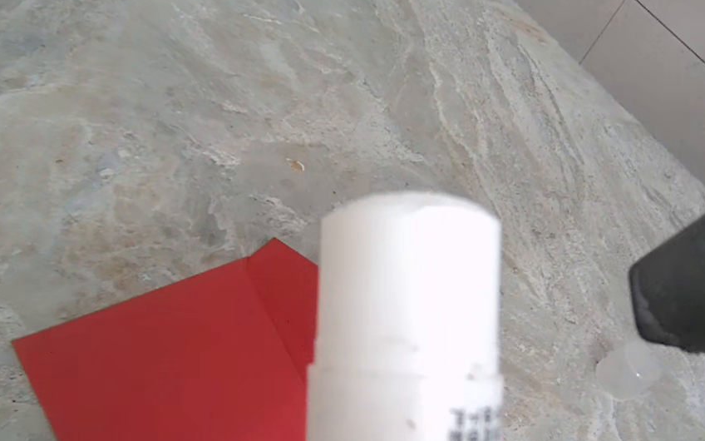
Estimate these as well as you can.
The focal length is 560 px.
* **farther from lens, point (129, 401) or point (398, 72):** Point (398, 72)
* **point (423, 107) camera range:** 421 millimetres
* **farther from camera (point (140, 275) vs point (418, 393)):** Point (140, 275)
